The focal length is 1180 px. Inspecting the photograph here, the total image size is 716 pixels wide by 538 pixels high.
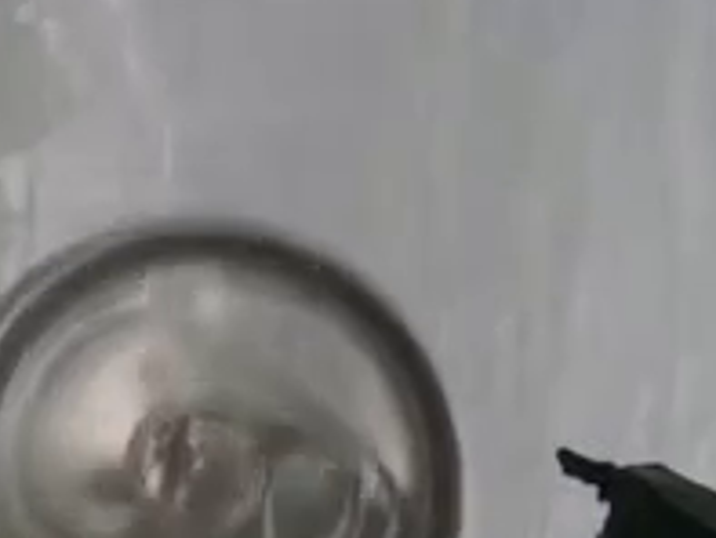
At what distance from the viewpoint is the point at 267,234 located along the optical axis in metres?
0.270

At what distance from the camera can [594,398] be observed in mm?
274

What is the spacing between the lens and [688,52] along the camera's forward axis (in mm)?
300

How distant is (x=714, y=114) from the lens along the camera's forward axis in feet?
0.975

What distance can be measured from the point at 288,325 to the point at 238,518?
0.044 meters

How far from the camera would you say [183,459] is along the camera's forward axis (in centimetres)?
25.3

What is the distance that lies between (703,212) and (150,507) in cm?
14.2

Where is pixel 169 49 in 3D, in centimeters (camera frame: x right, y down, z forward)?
(-4.5, -5.2, 27.7)

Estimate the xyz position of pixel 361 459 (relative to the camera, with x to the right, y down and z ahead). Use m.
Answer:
(0.000, 0.042, 0.261)

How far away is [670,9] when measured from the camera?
0.993ft

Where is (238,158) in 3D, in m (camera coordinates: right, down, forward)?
(-0.028, -0.026, 0.273)

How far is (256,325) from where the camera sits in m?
0.264

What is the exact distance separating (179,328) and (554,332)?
8.3 cm

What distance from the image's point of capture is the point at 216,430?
25.6cm

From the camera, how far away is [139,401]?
0.255 metres

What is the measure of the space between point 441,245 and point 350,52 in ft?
0.166
